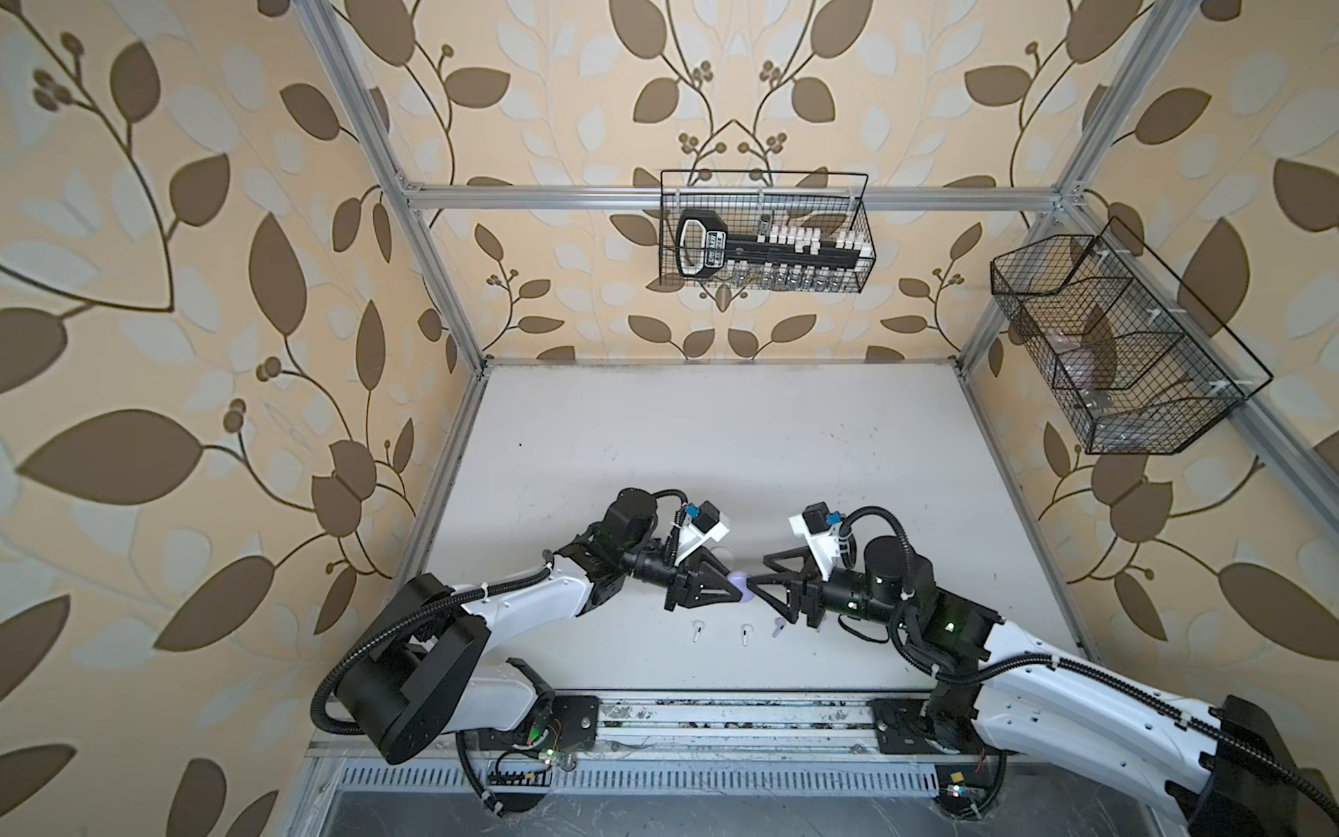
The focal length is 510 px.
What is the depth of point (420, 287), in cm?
106.0
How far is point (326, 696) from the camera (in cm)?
40.2
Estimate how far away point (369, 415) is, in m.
0.87
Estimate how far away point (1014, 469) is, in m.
1.09
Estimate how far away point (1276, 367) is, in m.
0.60
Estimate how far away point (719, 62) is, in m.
0.78
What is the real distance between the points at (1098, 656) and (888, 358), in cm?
70.2
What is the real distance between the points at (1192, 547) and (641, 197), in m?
0.99
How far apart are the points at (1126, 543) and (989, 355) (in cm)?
51.4
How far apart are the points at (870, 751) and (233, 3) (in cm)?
131.8
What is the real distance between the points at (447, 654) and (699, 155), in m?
0.83
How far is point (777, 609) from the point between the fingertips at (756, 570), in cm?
6.9
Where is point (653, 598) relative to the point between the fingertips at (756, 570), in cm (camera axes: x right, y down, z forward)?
-14.4, 3.1, -2.4
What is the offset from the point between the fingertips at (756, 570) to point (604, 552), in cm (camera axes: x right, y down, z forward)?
-20.8, -3.7, -3.9
